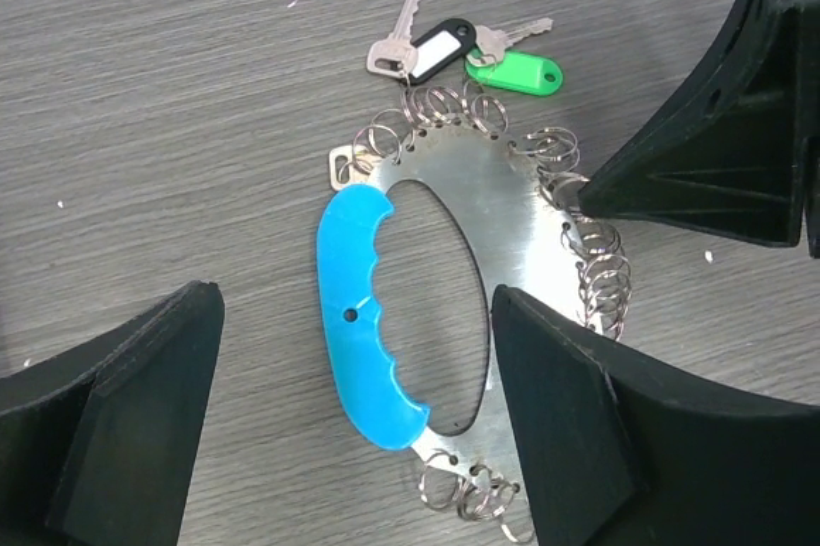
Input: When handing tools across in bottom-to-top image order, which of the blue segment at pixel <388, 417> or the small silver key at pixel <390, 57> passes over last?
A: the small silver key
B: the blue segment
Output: A: the small silver key
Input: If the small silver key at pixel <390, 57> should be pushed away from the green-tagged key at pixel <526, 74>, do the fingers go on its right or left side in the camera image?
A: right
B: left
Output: A: right
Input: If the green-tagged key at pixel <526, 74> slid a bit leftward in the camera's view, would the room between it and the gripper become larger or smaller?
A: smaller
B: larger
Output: A: smaller
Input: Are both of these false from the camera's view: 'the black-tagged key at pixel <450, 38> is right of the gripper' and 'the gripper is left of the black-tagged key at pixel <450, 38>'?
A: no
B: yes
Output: A: no
